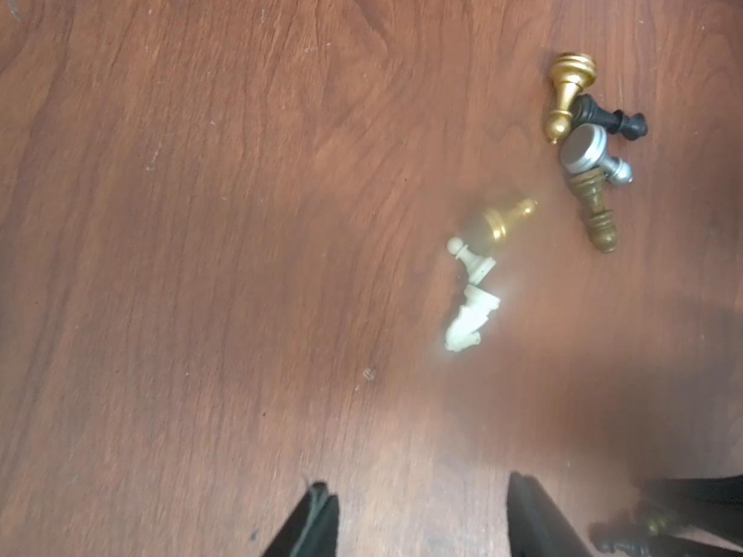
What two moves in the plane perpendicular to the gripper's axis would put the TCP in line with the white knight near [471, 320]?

right: 2.0 cm, down: 2.6 cm

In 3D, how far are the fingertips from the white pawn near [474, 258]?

12.0 cm

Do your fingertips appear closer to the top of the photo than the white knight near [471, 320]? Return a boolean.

false

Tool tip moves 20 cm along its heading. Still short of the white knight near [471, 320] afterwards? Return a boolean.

false

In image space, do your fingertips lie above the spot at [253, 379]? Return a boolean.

false

